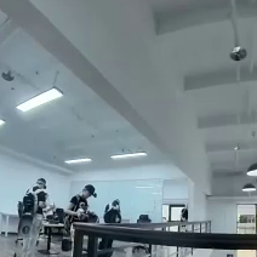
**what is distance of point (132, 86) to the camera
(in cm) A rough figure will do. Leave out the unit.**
193

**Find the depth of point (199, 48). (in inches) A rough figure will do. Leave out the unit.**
112

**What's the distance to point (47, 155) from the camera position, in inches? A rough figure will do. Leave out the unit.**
249

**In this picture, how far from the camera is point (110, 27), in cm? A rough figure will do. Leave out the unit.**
167

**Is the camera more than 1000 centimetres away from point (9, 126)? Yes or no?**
No

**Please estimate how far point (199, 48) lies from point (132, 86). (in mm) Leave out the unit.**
1676

